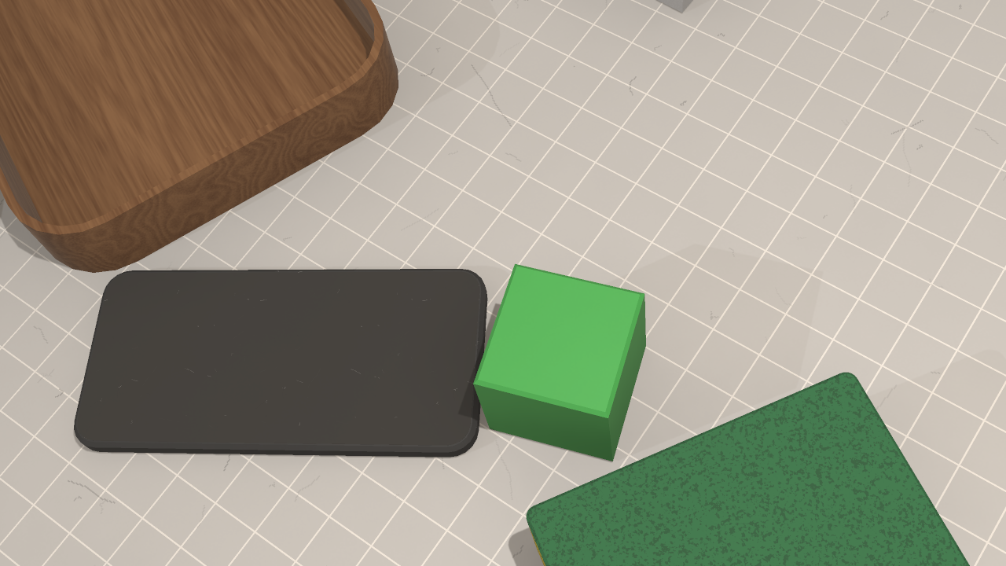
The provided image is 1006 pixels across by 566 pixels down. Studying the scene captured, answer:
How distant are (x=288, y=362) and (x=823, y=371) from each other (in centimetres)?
18.8

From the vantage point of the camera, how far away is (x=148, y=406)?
430 millimetres

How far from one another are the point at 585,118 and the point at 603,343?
12.5 cm

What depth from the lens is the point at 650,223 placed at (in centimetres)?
45.0

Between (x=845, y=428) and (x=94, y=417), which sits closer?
(x=845, y=428)

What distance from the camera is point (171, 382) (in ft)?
1.422

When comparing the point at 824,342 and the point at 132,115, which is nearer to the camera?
the point at 824,342

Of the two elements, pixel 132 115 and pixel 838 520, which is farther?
pixel 132 115

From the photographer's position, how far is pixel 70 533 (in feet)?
1.380

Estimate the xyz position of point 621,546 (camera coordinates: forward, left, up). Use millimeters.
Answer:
(360, -35, -79)

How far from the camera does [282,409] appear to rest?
42.4 cm

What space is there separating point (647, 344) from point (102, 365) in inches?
7.78

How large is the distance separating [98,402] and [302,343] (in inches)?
2.99

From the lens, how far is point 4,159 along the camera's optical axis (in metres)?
0.475

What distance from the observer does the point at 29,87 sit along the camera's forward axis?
1.673 feet

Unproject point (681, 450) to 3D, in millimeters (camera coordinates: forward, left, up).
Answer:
(371, -55, -52)

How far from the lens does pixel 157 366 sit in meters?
0.437

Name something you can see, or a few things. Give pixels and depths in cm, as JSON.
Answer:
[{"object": "cube", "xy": [563, 361], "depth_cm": 38.1}]
